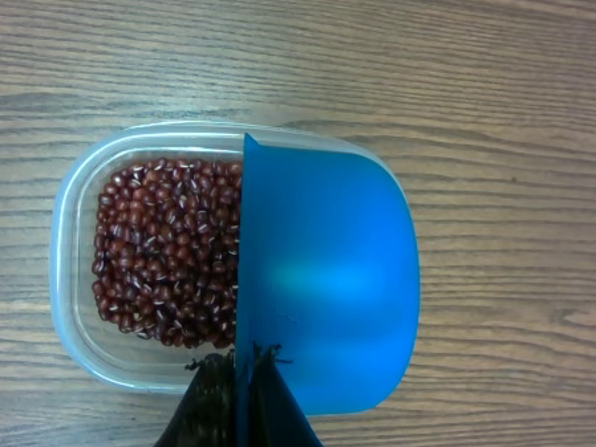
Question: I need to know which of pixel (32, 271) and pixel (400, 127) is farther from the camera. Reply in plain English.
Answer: Of the pair pixel (32, 271) and pixel (400, 127), the one farther out is pixel (400, 127).

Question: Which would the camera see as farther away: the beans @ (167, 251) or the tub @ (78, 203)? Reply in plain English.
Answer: Comparing how far the beans @ (167, 251) and the tub @ (78, 203) are from the camera, the farther is the beans.

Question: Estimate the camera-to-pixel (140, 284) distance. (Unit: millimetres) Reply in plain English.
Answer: From the lens, pixel (140, 284) is about 197mm away.

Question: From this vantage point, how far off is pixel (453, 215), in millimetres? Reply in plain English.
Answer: The camera sees pixel (453, 215) at a depth of 298mm.

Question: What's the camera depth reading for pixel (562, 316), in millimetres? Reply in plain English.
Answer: From the lens, pixel (562, 316) is about 326mm away.

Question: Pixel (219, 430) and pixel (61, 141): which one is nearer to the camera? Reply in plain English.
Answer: Comparing how far pixel (219, 430) and pixel (61, 141) are from the camera, the nearer is pixel (219, 430).

